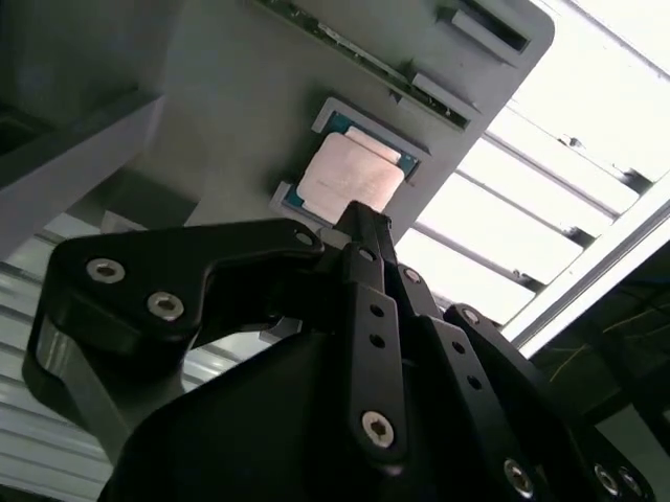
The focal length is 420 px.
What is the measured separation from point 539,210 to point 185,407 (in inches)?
8.84

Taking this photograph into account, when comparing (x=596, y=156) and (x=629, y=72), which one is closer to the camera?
(x=629, y=72)

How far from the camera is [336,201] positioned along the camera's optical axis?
0.685 ft

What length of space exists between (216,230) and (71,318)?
38 mm

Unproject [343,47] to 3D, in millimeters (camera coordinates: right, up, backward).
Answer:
(4, 83, -169)

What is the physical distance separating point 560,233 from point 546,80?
0.295 ft

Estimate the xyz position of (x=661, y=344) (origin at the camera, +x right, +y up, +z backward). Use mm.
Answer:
(1102, -322, -1378)

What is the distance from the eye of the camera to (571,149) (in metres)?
0.213

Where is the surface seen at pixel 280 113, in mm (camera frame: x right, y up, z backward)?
(-26, 66, -200)

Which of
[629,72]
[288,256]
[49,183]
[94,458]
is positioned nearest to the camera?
[288,256]

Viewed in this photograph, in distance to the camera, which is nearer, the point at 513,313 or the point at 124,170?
the point at 124,170

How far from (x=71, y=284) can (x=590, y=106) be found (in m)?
0.229

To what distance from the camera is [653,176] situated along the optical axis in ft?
0.719

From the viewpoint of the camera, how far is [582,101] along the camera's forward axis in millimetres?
200

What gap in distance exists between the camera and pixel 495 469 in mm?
64

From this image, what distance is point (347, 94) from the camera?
0.194 meters

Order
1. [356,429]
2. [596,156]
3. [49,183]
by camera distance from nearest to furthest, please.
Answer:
[356,429], [49,183], [596,156]

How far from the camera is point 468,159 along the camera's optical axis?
21.6cm

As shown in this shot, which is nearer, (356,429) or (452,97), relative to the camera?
(356,429)

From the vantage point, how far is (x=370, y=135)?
0.636 ft

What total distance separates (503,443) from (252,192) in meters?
0.181

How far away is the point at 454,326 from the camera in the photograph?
0.103m

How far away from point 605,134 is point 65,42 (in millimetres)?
263
